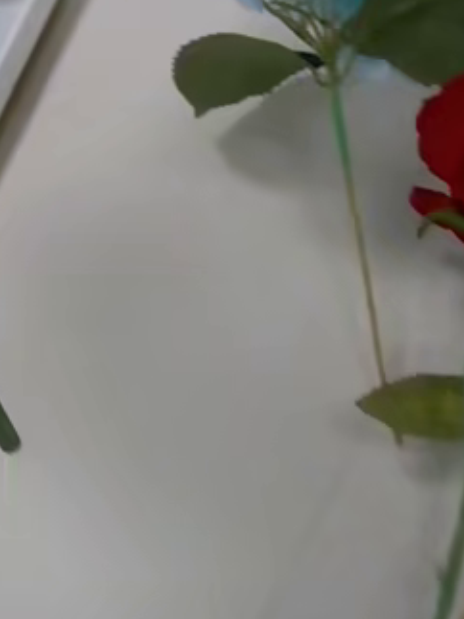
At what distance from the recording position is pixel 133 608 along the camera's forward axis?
0.401m

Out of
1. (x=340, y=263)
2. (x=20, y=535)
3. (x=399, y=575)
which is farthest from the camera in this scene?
(x=20, y=535)

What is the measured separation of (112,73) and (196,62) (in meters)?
0.193

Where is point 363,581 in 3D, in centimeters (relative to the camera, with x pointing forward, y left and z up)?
(33.4, -5.7, -11.9)

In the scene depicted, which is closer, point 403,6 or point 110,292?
point 403,6

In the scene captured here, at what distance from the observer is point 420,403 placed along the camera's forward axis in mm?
323

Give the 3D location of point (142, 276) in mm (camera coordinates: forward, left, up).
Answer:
(486, 58, 21)

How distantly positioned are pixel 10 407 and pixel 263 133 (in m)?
0.256

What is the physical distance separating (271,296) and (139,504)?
13.9cm

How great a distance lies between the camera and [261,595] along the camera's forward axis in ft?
1.182

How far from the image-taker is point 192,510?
400 millimetres

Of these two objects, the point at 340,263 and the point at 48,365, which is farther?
the point at 48,365

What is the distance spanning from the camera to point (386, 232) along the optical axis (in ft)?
1.273

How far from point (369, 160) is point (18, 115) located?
1.208ft

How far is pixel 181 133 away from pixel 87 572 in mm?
289

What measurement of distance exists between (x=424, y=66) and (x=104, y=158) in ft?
0.803

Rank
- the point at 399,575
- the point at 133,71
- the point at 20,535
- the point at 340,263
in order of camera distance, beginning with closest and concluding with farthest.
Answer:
the point at 399,575
the point at 340,263
the point at 20,535
the point at 133,71

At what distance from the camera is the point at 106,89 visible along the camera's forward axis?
583 mm

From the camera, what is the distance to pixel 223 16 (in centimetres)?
52.4

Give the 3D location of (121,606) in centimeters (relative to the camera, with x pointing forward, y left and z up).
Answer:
(40.6, 6.0, -16.4)

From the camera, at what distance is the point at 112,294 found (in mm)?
499

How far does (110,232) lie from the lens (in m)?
0.520

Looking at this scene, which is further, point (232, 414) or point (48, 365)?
point (48, 365)
